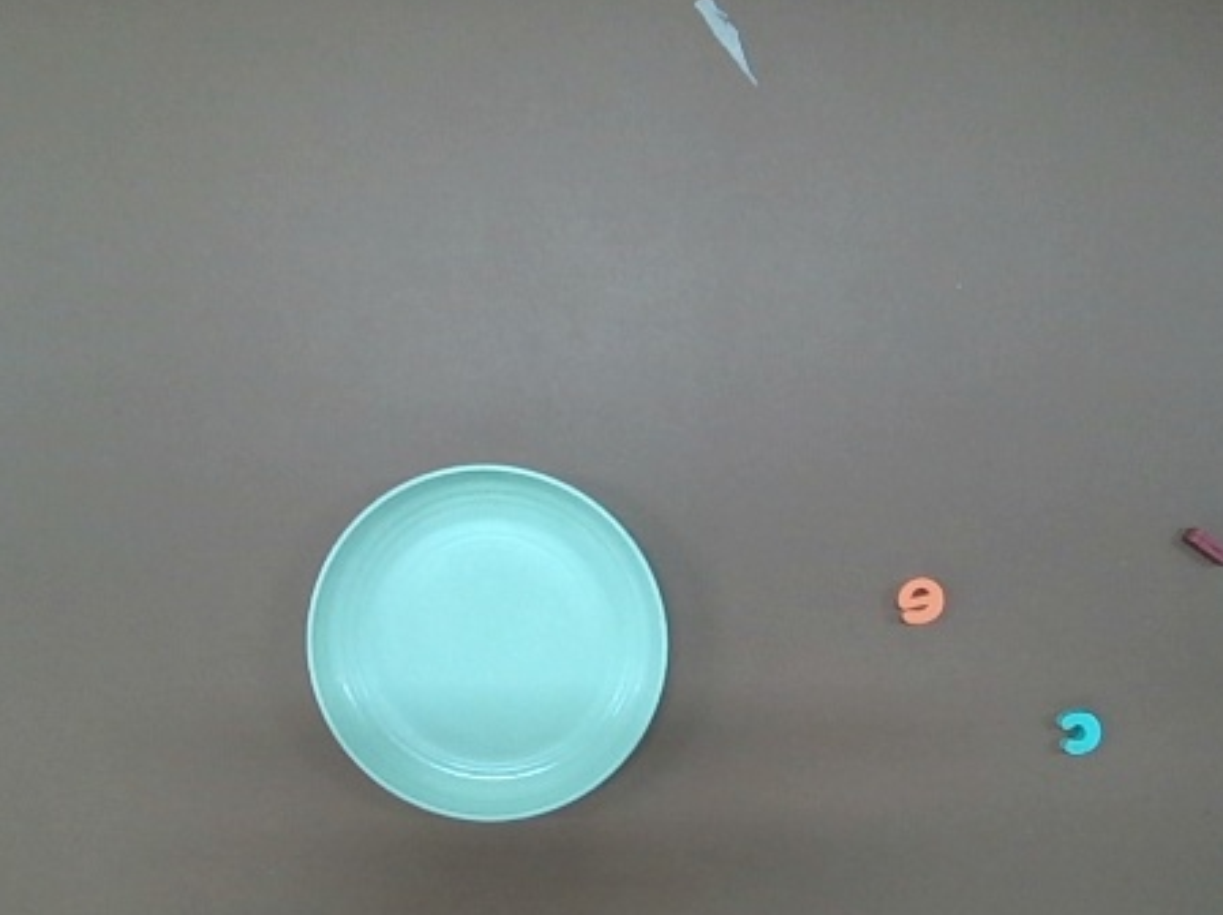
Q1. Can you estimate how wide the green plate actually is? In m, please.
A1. 0.195

